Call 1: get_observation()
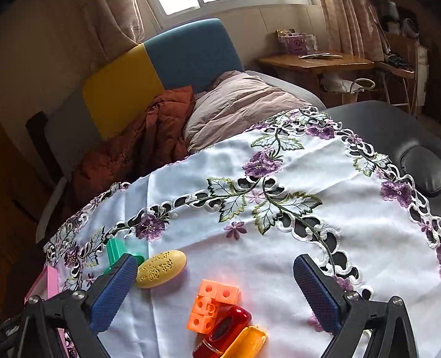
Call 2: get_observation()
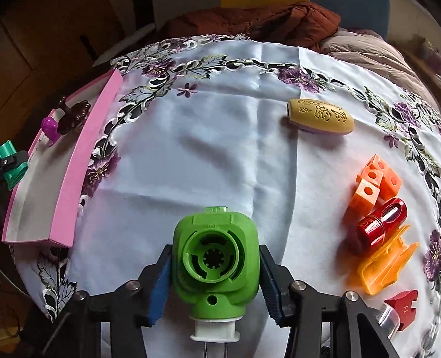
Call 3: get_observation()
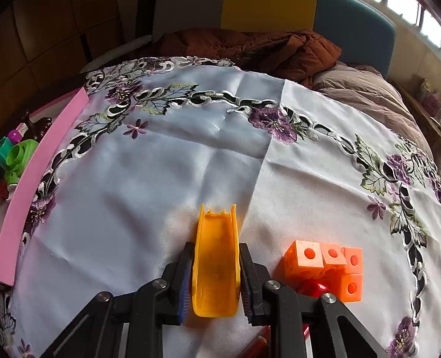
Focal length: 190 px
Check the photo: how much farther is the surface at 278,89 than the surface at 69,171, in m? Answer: approx. 0.091 m
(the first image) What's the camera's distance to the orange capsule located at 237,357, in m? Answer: approx. 0.114 m
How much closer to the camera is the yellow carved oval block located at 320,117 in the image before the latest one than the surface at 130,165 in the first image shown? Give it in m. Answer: 0.431 m
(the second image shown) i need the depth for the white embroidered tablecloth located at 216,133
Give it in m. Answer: approx. 0.177 m
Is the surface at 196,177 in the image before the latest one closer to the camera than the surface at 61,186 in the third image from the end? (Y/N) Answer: Y
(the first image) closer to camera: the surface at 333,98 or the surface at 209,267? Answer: the surface at 209,267
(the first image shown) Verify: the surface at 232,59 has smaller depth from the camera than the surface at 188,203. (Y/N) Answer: N
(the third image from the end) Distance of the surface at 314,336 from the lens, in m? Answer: approx. 0.114 m
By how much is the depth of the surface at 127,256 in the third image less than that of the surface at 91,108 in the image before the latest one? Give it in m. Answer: 0.146 m
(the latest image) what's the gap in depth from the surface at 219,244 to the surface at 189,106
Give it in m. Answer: approx. 0.102 m
